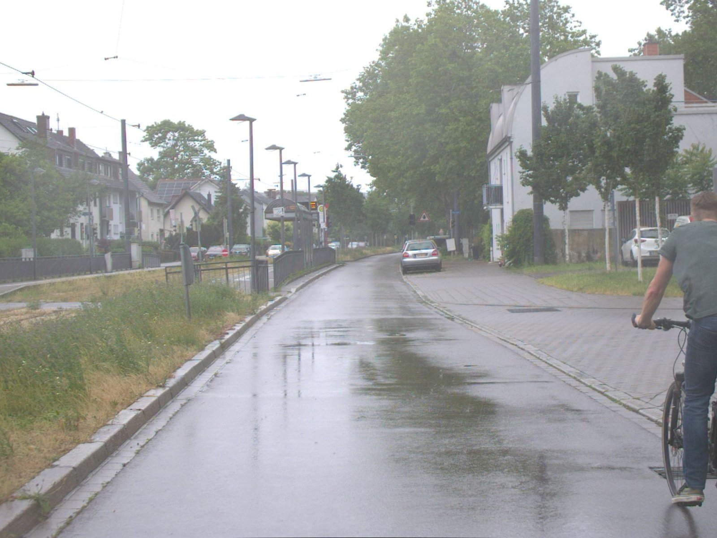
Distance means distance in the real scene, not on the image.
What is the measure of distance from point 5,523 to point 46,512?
1.17 feet

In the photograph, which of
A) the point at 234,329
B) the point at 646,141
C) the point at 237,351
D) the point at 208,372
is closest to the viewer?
the point at 208,372

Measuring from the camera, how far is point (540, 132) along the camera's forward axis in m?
66.6

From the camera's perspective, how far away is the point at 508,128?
7902 centimetres

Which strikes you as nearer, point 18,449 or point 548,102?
point 18,449

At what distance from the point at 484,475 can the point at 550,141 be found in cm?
4954

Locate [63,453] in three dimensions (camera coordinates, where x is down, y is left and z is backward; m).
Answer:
(1.22, 1.97, -10.26)

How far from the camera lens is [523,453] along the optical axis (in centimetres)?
1079

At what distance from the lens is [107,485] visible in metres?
9.59

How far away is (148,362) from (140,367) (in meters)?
0.12

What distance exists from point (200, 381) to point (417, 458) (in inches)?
220

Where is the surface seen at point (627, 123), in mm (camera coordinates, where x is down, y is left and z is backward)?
(-3819, -7082, -40455)

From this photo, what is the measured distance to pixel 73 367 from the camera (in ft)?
44.9

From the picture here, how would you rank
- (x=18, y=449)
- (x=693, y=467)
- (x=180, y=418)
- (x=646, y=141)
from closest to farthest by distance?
(x=693, y=467) < (x=18, y=449) < (x=180, y=418) < (x=646, y=141)

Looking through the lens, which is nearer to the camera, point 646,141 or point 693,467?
point 693,467

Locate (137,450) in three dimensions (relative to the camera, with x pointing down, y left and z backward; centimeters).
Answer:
(133, 163, -1135)

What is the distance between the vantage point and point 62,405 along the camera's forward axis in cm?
1238

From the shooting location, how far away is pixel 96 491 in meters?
9.36

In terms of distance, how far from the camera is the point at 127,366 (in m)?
15.0

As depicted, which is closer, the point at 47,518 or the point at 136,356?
the point at 47,518

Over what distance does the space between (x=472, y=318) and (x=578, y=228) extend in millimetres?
31203

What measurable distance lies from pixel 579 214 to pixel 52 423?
49.0m

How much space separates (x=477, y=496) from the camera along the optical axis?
9.15 meters
